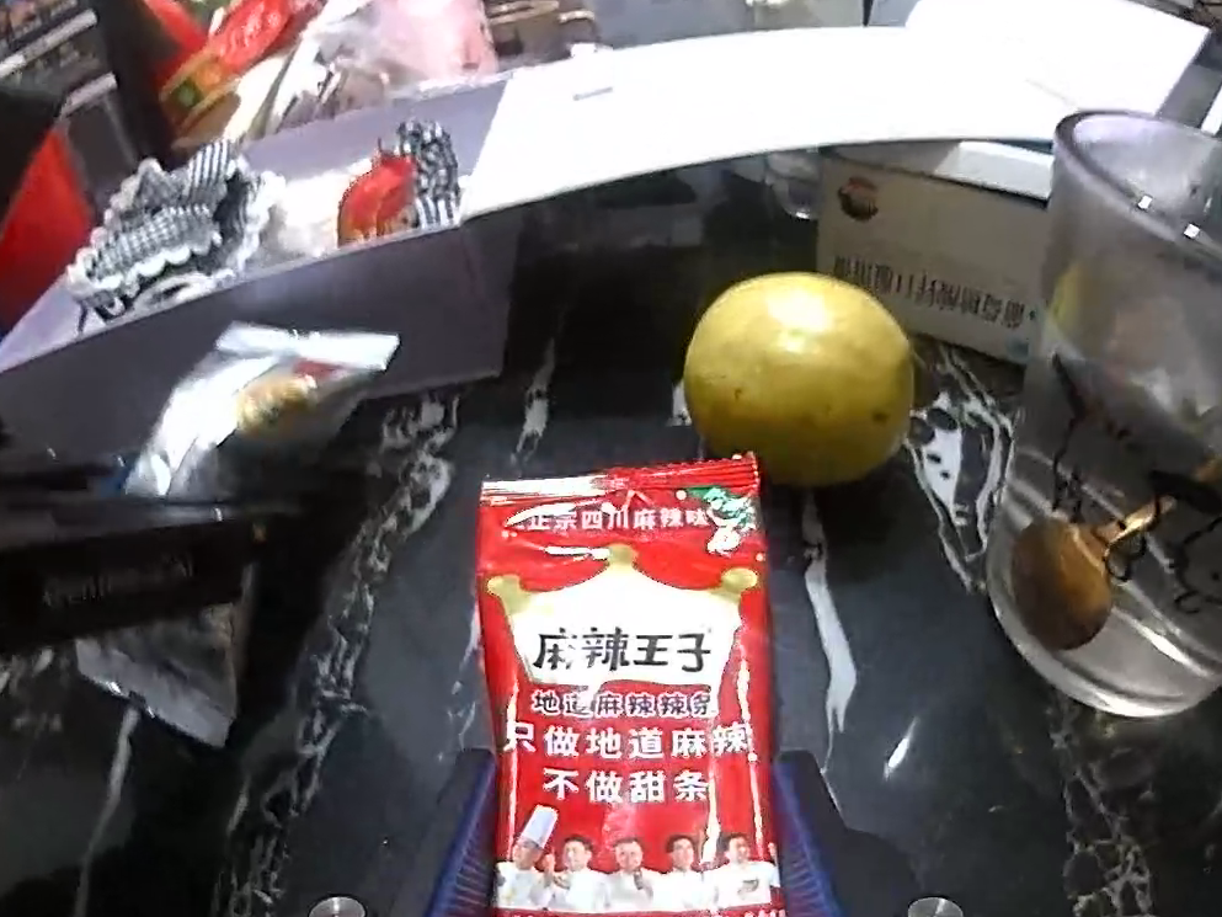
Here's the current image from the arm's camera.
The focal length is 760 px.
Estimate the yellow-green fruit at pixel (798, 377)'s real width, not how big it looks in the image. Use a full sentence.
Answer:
Width-wise, the yellow-green fruit at pixel (798, 377) comes in at 58 millimetres.
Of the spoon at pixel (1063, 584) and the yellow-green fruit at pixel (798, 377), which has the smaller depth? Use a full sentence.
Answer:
Between the spoon at pixel (1063, 584) and the yellow-green fruit at pixel (798, 377), the lens is nearest to the spoon.
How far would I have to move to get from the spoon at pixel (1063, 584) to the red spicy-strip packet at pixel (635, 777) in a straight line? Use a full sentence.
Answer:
The distance separating the spoon at pixel (1063, 584) and the red spicy-strip packet at pixel (635, 777) is roughly 92 millimetres.
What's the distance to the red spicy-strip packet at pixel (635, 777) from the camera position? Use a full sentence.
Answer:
The scene depth at the red spicy-strip packet at pixel (635, 777) is 117 millimetres.
